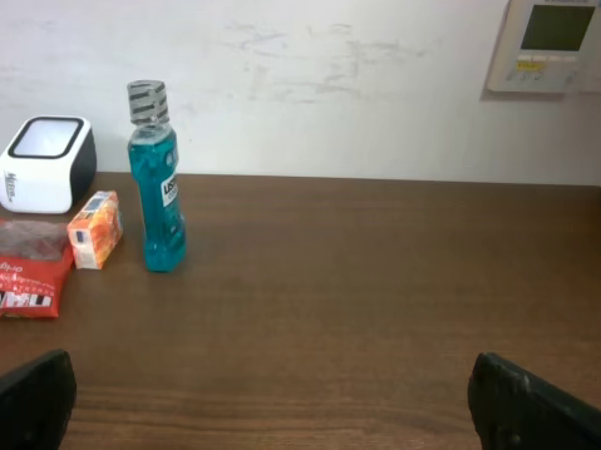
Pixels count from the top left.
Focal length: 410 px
Input: The red plastic snack pouch at [18, 251] within 20cm of the fingers' ends? Write 1 for yes and 0 for no.
Output: 0
